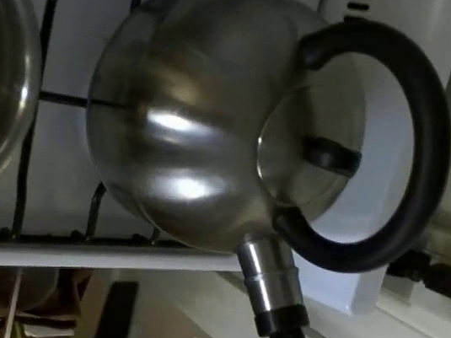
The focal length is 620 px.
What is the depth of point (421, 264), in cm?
56.9
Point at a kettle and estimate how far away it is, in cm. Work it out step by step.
Position in the image: (225, 122)
Edge pixels: (168, 234), (377, 23)
Size in the image = sqrt((377 - 168)**2 + (234 - 23)**2) = 297 px
Actual size ~ 18.6 cm
Distance from the camera = focal length * actual size / size in the image = 620 * 18.6 / 297 = 38.8 cm
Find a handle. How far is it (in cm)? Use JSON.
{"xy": [367, 38], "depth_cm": 32.8}
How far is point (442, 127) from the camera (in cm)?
29.8
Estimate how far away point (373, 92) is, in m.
0.522
